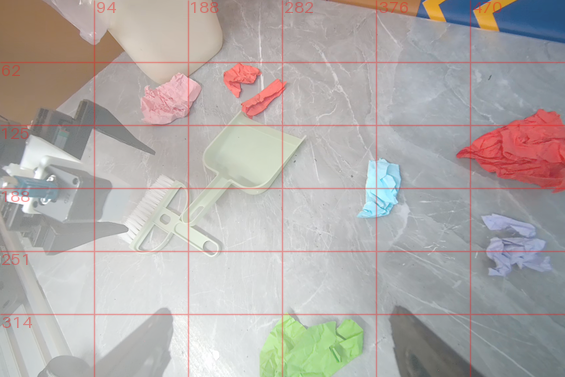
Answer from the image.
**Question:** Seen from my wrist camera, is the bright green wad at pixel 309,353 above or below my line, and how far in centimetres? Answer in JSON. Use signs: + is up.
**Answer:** {"up_cm": -14.1}

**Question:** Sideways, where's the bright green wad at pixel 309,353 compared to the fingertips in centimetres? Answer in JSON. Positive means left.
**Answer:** {"left_cm": -3.0}

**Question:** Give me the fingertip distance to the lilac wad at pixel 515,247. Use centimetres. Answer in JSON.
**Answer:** {"result_cm": 25.5}

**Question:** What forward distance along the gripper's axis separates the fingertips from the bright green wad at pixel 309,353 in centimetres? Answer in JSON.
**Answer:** {"result_cm": 6.4}

